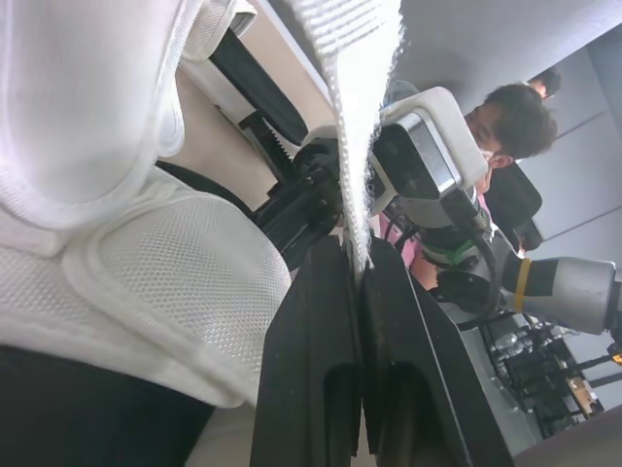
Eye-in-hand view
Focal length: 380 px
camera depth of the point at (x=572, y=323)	32.4 cm
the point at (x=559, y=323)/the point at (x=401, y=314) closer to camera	the point at (x=401, y=314)
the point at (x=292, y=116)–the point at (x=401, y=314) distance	32.5 cm
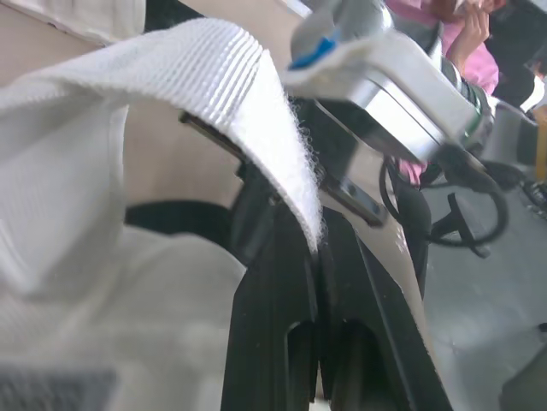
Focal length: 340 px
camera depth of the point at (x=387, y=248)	30.8 cm
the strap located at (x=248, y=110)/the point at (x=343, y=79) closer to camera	the strap located at (x=248, y=110)
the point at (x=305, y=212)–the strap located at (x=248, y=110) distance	2.4 cm
